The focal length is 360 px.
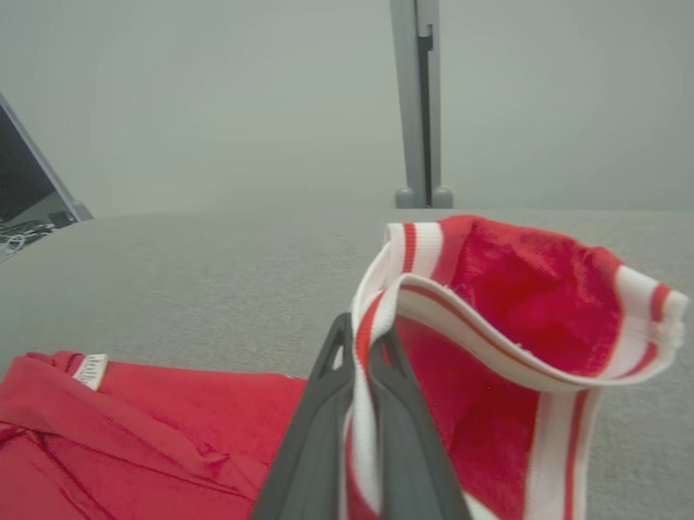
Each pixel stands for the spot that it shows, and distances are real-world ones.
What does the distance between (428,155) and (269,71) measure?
1.079ft

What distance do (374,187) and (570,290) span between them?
665mm

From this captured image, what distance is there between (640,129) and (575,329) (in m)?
0.621

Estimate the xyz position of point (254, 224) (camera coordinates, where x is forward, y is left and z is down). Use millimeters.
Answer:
(438, 114, -43)

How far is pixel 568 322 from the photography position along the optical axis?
10.8 cm

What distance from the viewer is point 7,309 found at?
0.379m

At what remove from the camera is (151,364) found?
0.262m

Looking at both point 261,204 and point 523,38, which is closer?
point 523,38

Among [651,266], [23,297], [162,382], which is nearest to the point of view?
[162,382]

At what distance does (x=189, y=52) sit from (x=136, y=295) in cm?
55.5

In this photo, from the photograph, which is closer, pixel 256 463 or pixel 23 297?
pixel 256 463

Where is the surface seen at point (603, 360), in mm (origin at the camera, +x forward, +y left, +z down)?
(101, -76, 29)

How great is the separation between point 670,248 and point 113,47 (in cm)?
95.0

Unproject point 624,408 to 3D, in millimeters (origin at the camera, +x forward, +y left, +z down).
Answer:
(177, -146, 78)

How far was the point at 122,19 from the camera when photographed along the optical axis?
691 millimetres

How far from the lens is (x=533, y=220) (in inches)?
13.71

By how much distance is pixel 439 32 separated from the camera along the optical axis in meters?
0.556

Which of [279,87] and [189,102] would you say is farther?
[189,102]

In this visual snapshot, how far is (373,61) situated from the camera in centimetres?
61.3

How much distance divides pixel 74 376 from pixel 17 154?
2411 millimetres

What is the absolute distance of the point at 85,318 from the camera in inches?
12.98

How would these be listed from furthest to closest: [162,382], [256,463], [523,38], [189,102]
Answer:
[189,102], [523,38], [162,382], [256,463]

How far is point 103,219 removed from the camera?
56.5 centimetres
